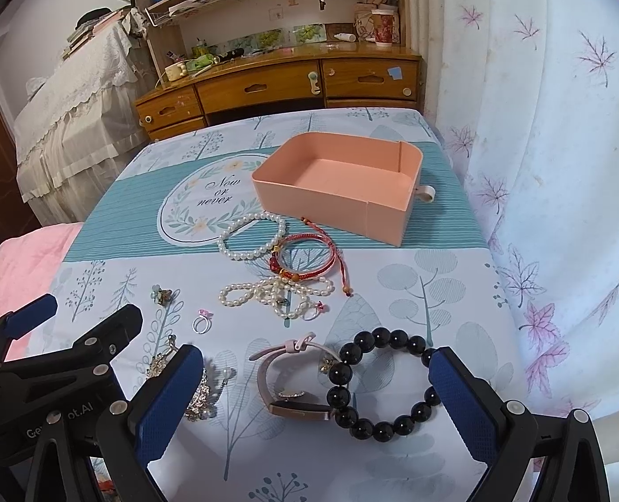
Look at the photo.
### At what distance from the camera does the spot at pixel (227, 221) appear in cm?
In camera coordinates, the spot at pixel (227, 221) has a depth of 32.8 cm.

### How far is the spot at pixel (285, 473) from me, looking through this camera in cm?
Looking through the camera, the spot at pixel (285, 473) is about 14.7 cm away.

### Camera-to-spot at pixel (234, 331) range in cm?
In camera coordinates, the spot at pixel (234, 331) has a depth of 23.0 cm.

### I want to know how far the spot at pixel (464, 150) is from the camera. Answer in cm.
The range from the camera to the spot at pixel (464, 150) is 63.6 cm.

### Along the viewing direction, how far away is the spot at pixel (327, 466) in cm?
The spot at pixel (327, 466) appears at a camera distance of 14.8 cm.

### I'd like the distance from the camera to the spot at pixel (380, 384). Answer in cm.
The depth at the spot at pixel (380, 384) is 18.3 cm.

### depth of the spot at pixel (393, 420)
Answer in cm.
From the lens, the spot at pixel (393, 420) is about 16.2 cm away.

